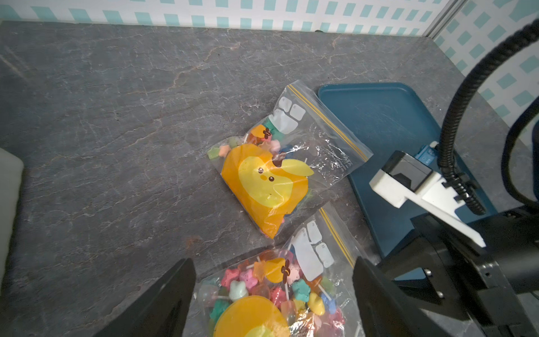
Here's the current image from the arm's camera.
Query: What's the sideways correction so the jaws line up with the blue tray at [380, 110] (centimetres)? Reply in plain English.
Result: 24.6 centimetres right, more or less.
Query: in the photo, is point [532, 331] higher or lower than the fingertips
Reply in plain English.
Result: Point [532, 331] is lower in the photo.
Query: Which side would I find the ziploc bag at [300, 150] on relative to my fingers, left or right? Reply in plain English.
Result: For the ziploc bag at [300, 150], it's right.
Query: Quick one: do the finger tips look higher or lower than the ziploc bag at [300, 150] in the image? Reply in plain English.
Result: In the image, the finger tips appear lower than the ziploc bag at [300, 150].
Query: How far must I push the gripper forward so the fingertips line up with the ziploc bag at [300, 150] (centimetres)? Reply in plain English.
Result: Approximately 20.4 centimetres.
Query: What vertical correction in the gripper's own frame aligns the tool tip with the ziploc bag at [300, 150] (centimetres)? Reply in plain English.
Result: It's 2.6 centimetres down.
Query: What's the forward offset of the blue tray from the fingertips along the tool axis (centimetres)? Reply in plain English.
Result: Roughly 37.0 centimetres ahead of the tips.
